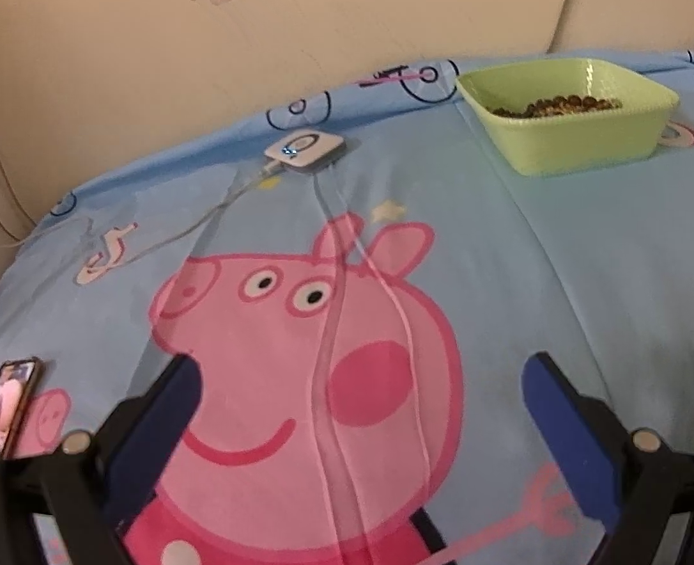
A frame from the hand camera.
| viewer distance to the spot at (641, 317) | 6.2 inches |
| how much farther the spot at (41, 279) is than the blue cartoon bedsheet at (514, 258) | 7.4 inches |
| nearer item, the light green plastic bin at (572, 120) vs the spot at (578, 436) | The spot at (578, 436) |
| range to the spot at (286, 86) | 17.6 inches |
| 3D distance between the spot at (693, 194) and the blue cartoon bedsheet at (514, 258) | 6.5 inches |
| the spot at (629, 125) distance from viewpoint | 8.5 inches |
